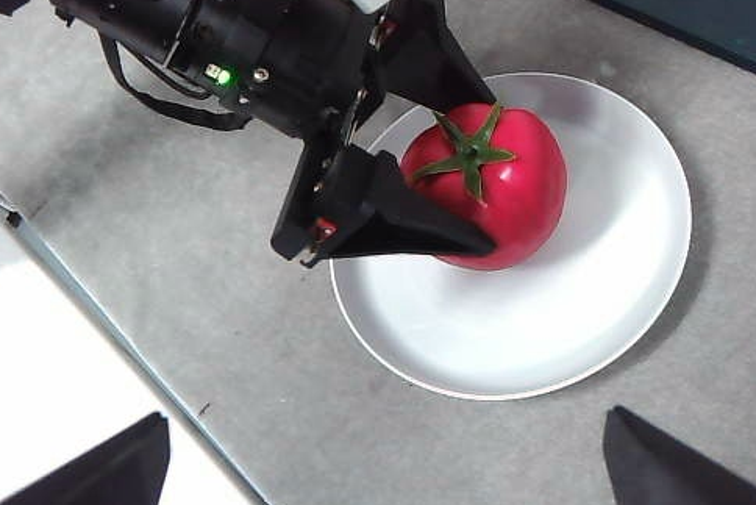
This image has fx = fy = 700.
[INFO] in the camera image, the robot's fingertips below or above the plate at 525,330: below
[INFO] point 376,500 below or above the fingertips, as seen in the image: below
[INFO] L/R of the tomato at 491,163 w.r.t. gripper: right
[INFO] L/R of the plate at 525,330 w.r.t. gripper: right
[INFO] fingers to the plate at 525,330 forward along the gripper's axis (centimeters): 21.0
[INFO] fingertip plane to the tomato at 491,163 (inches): 7.8
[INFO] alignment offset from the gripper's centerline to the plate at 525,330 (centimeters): 6.8 to the right, then 8.6 down
